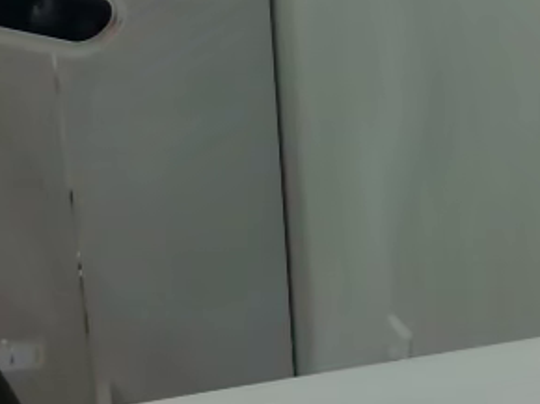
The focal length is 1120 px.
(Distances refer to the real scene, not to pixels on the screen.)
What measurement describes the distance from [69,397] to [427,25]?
1.168 metres

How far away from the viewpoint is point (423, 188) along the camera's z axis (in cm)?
150.0

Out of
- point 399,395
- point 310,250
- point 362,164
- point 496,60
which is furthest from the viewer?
point 310,250

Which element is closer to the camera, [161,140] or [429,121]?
[429,121]

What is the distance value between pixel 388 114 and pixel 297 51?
0.396m

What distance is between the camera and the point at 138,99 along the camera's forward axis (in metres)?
2.057

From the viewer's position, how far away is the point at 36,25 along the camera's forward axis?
40.9 cm

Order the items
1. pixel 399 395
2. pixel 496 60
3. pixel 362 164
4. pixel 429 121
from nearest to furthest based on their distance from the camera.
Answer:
pixel 399 395, pixel 496 60, pixel 429 121, pixel 362 164

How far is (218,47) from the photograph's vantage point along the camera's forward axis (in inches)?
80.22

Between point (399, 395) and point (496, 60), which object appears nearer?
point (399, 395)

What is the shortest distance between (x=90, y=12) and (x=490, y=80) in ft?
2.989

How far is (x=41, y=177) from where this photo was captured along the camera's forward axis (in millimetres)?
2089

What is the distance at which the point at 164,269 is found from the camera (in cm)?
215.7

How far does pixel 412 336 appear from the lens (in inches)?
63.82

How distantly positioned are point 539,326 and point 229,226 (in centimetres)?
97.5

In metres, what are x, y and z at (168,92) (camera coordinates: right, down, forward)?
(-0.181, -0.198, 2.055)

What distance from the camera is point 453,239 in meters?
1.433

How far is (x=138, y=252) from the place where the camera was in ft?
7.032

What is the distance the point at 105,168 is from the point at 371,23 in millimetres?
697

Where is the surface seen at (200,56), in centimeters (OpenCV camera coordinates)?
(-12.4, -26.0, 204.1)

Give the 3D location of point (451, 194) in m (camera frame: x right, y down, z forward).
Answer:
(0.230, -0.010, 1.418)

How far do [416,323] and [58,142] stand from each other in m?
0.803
